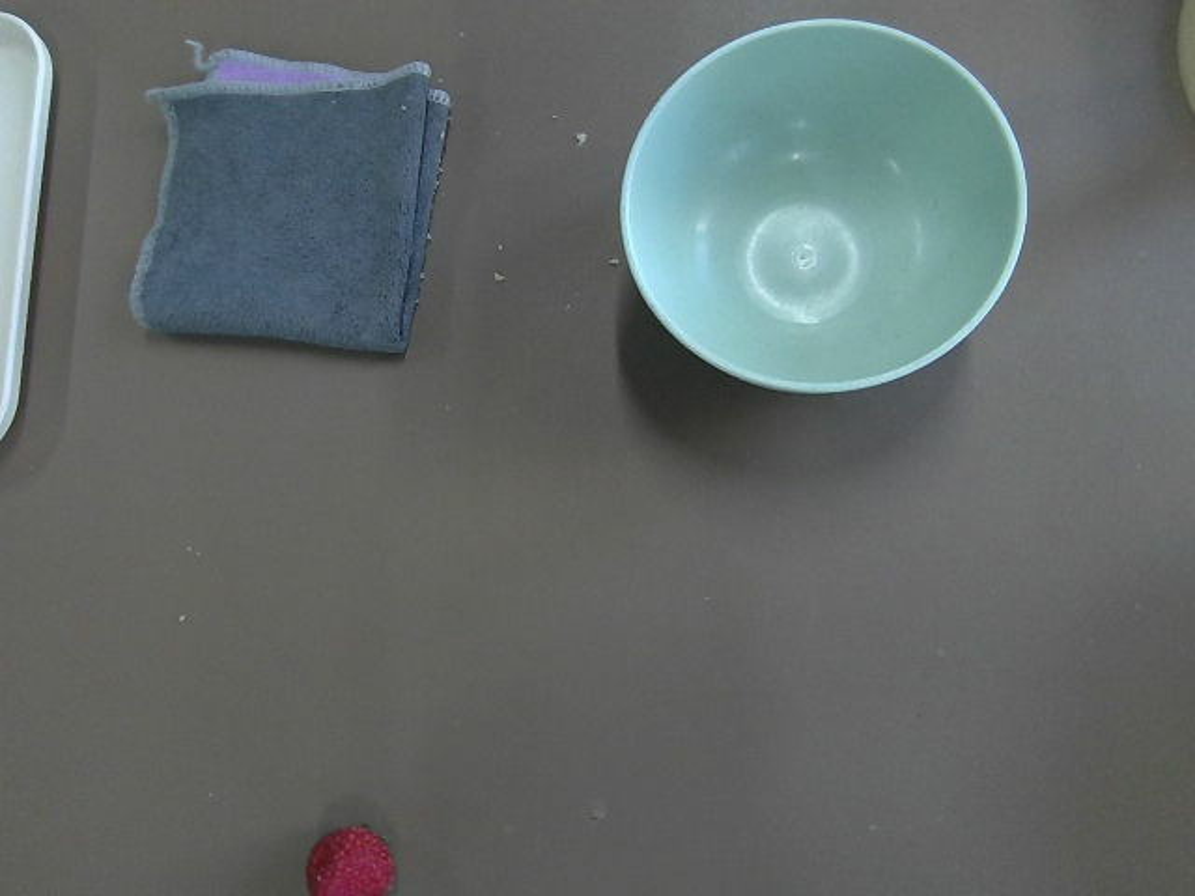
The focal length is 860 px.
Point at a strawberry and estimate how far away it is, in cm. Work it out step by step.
Position in the image: (350, 863)
Endpoints: (309, 860), (393, 860)
Span in the image = 393 − 309 = 84 px
Actual span ≈ 3.0 cm
Depth = focal length × actual span / span in the image = 860 × 3.0 / 84 = 30.7 cm
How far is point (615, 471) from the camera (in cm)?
34.7
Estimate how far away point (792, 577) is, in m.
0.33
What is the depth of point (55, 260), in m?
0.40
